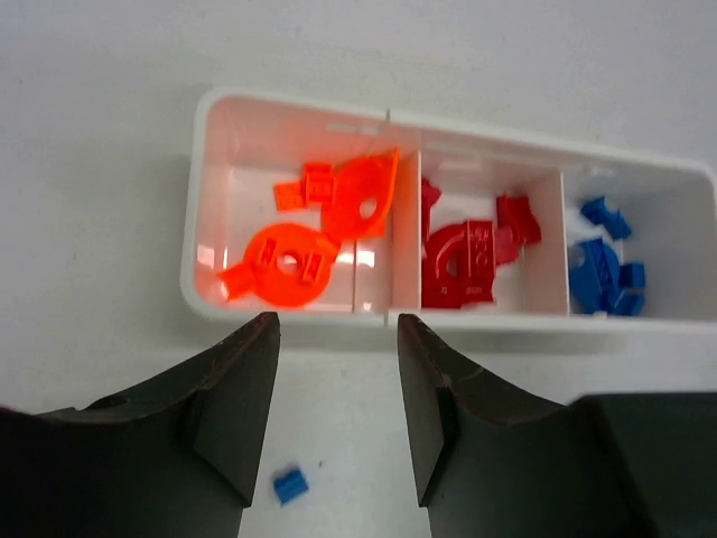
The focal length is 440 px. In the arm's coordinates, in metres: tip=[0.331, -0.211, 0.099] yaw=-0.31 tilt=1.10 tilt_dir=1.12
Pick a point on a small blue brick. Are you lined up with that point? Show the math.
Small blue brick: pixel (289, 487)
Where the gripper would land if lowered vertically: (325, 330)
Gap right in the image ≈ -0.009 m
Gap up in the image ≈ -0.074 m
Image right, in the arm's axes = (cos(yaw), sin(yaw)) = (cos(-0.31), sin(-0.31)) = (0.952, -0.305)
Image up, in the arm's axes = (-sin(yaw), cos(yaw)) = (0.305, 0.952)
Move = gap right × image right + gap up × image up = -0.009 × (0.952, -0.305) + (-0.074) × (0.305, 0.952) = (-0.031, -0.068) m
New position = tip + move = (0.331, -0.211) + (-0.031, -0.068) = (0.300, -0.279) m
Distance to move = √((-0.031)² + (-0.068)²) = 0.075 m
Lined up (within 0.02 m)? 0.075 ≥ 0.02, so no
